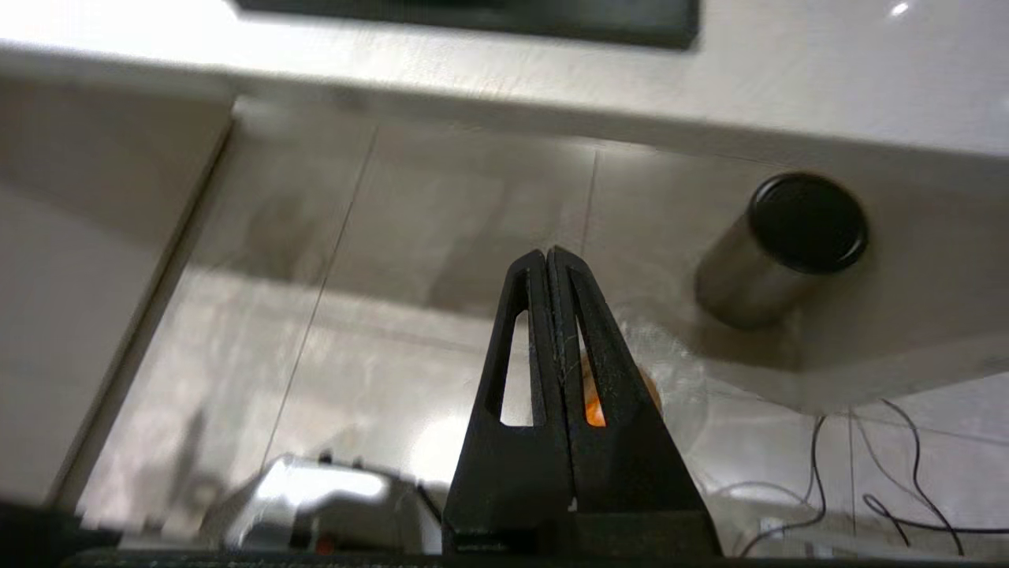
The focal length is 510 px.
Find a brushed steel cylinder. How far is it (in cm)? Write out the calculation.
Pixel: (742, 291)
Opposite edges: (697, 303), (850, 194)
Apparent span = √((850 − 697)² + (303 − 194)²) = 188 px
Real span ≈ 37.0 cm
Depth = focal length × real span / apparent span = 510 × 37.0 / 188 = 100.4 cm
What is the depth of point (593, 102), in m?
0.352
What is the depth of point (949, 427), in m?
1.038
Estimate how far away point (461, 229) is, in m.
1.272
